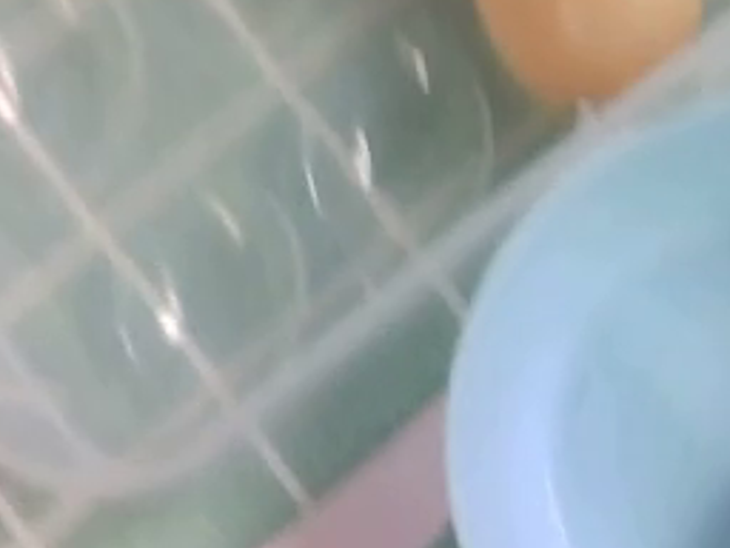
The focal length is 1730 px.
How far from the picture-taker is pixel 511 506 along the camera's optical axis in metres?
0.32

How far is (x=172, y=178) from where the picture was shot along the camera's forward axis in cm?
36.2

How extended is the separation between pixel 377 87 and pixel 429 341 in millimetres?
54

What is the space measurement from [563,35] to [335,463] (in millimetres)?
98

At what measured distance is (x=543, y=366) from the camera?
0.33 metres

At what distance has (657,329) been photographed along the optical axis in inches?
13.19

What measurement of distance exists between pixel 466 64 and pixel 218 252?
64 mm

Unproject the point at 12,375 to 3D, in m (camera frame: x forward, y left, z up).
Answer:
(0.363, 0.071, -0.021)

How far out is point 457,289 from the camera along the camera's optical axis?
0.35 metres

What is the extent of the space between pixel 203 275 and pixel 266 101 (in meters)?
0.04

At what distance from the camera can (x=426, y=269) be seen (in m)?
0.35

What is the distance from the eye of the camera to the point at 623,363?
336mm

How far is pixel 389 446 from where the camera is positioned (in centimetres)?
34.7

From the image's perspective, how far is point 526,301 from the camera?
32.2 centimetres

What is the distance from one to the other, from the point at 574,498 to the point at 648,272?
0.151 feet

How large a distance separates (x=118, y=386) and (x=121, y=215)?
3.5 cm

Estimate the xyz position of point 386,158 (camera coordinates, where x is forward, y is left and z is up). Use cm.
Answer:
(35.5, -0.4, 2.4)

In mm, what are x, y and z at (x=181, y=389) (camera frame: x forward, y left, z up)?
(356, 37, -23)
